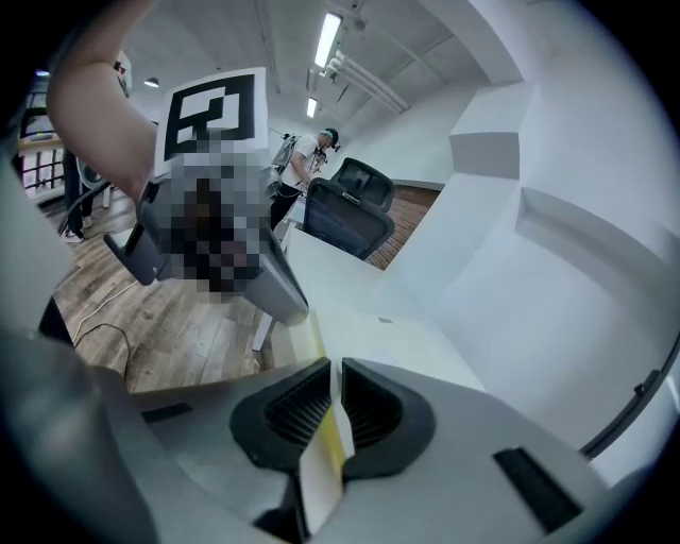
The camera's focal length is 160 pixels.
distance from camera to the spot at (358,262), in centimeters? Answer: Looks like 68.3 cm.
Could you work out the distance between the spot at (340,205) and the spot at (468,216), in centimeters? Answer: Roughly 60.6 cm.
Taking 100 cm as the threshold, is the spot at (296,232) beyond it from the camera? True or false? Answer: False
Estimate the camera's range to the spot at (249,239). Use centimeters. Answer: Its depth is about 8.7 cm.
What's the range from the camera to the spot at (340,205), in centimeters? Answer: The camera is 75.4 cm from the spot at (340,205).
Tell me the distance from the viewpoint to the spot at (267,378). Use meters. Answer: It's 0.073 m away.
